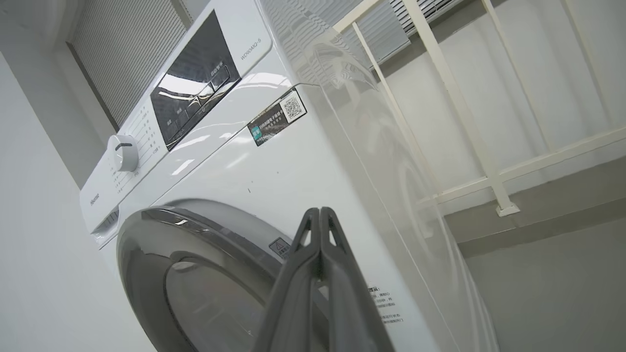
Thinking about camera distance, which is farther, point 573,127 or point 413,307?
point 573,127

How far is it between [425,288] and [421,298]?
0.070 ft

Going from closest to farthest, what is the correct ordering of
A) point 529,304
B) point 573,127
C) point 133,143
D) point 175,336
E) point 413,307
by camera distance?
1. point 413,307
2. point 133,143
3. point 175,336
4. point 529,304
5. point 573,127

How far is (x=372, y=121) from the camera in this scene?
36.8 cm

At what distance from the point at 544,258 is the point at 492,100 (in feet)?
1.830

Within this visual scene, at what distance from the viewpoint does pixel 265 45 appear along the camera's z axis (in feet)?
0.718

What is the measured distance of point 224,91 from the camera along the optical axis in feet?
0.826

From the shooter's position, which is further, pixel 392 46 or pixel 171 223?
pixel 392 46

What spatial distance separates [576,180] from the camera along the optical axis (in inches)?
33.28

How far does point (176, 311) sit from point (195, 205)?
0.292m

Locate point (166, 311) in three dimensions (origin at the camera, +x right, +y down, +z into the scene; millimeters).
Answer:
(-279, 263, 454)

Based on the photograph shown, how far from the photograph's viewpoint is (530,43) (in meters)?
0.765

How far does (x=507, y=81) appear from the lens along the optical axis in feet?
2.724

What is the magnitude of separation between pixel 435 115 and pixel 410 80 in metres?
0.170

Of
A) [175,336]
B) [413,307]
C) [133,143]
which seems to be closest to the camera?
[413,307]

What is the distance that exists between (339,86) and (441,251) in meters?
0.329

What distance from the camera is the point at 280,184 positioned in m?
0.248

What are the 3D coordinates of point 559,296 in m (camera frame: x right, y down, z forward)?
(0.654, 0.318, 0.598)

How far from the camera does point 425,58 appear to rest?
0.892 m

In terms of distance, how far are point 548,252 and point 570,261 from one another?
6.6cm

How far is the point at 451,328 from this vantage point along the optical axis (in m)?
0.283

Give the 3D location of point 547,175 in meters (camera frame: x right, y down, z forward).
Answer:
(0.949, -0.002, 0.931)

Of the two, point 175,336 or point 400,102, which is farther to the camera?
point 400,102
